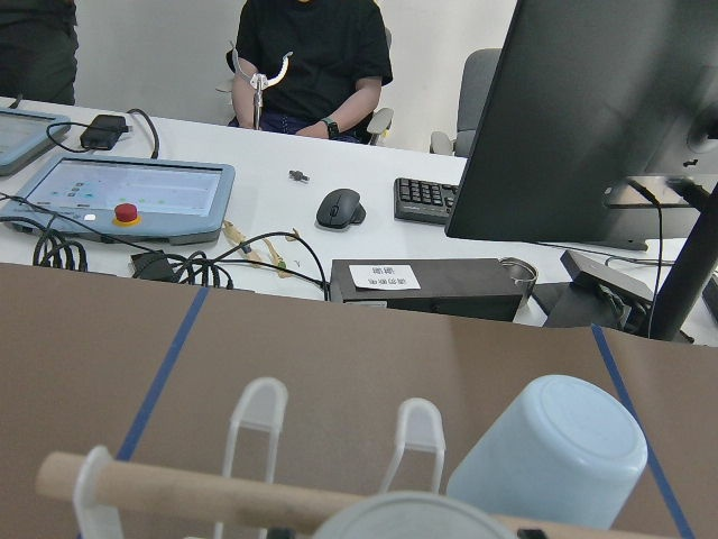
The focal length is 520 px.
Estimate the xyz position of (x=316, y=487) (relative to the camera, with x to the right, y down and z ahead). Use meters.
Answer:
(-0.030, 0.151, 0.356)

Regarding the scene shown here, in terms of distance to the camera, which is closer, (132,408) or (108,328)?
(132,408)

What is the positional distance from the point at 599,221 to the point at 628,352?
17.4 centimetres

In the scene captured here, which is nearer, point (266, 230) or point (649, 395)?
point (649, 395)

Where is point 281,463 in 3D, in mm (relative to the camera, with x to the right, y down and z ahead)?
(-56, 139, 368)

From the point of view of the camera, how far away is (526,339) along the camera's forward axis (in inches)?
20.20

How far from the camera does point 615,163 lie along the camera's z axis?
56.5 cm

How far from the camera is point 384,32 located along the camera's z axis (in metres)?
1.67

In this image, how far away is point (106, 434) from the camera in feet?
1.21

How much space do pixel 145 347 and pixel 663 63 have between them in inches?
21.49

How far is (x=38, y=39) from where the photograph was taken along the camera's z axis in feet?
4.29

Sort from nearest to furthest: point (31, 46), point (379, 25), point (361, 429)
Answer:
point (361, 429) < point (31, 46) < point (379, 25)

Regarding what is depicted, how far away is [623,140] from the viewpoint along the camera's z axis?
1.791ft

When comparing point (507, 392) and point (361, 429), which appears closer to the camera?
point (361, 429)

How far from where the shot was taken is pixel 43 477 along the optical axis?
0.16 metres

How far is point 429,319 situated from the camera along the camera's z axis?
518mm

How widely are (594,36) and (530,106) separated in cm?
7.8

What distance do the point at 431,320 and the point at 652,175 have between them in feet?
1.02

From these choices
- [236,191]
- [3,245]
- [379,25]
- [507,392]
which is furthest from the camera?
[379,25]

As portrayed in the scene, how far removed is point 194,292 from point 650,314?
20.44 inches

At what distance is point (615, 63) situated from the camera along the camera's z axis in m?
0.49

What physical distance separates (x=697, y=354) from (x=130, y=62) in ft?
7.86

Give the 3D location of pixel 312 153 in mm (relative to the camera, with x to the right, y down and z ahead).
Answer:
(-98, -235, 1063)
